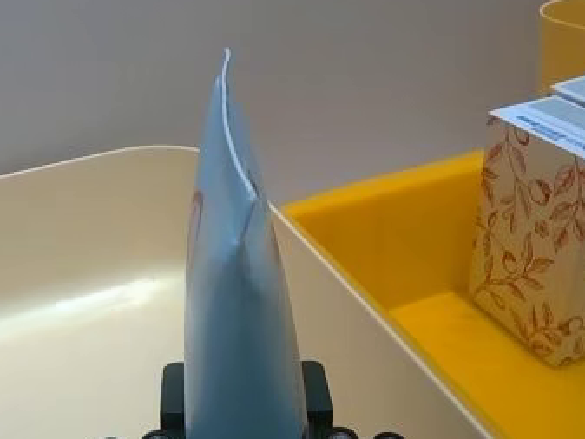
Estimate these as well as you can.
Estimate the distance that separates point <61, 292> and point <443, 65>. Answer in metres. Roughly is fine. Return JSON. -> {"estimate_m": 0.27}
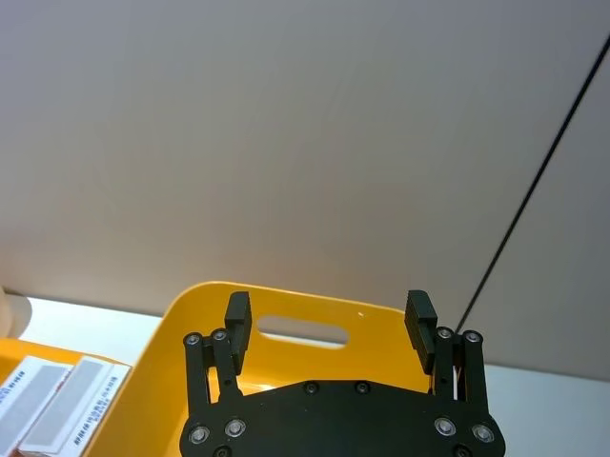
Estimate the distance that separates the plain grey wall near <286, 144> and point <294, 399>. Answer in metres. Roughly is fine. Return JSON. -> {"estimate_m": 0.20}
